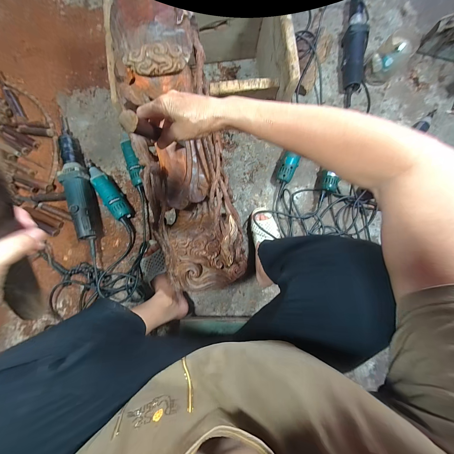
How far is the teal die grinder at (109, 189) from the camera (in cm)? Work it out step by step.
Opposite edges: (89, 166), (129, 218)
Physical size ≈ 20.5 cm
Size in the image = √((129 − 89)² + (218 − 166)²) = 66 px
Focal length ≈ 200 px
Distance from the camera = focal length × physical size / size in the image = 200 × 20.5 / 66 = 62.1 cm
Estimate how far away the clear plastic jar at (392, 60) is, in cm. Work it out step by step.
Opposite edges: (414, 32), (367, 82)
Physical size ≈ 22.7 cm
Size in the image = √((414 − 367)² + (82 − 32)²) = 69 px
Distance from the camera = focal length × physical size / size in the image = 200 × 22.7 / 69 = 65.8 cm
